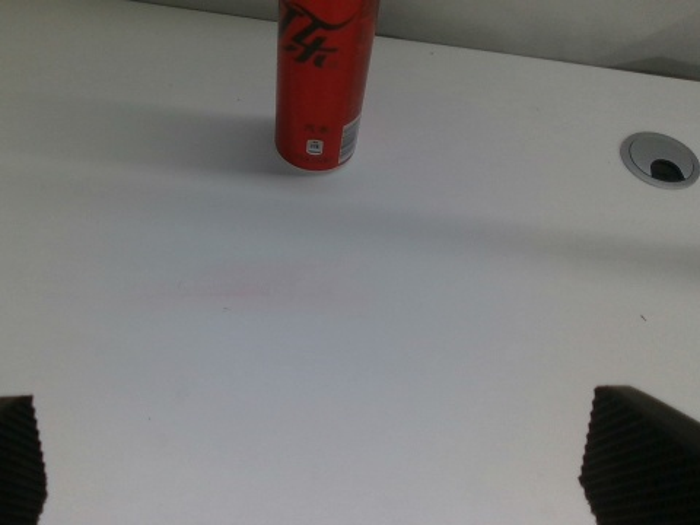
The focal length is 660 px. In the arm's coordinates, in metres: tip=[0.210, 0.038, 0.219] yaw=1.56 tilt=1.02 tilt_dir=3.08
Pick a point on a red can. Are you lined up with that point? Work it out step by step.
Red can: pixel (325, 26)
Spot straight below the gripper: below the picture
Error right in the picture: about 0.019 m
Error up in the picture: about 0.271 m
Picture right, in the arm's axes = (cos(yaw), sin(yaw)) = (cos(1.56), sin(1.56)) = (0.011, 1.000)
Picture up, in the arm's axes = (-sin(yaw), cos(yaw)) = (-1.000, 0.011)
Move = error right * picture right + error up * picture up = 0.019 * (0.011, 1.000) + 0.271 * (-1.000, 0.011) = (-0.271, 0.022) m
Target = tip + move = (0.210, 0.038) + (-0.271, 0.022) = (-0.061, 0.060) m
Length of the move = sqrt((-0.271)^2 + 0.022^2) = 0.272 m
Lined up (within 0.02 m)? 0.272 >= 0.02, so no
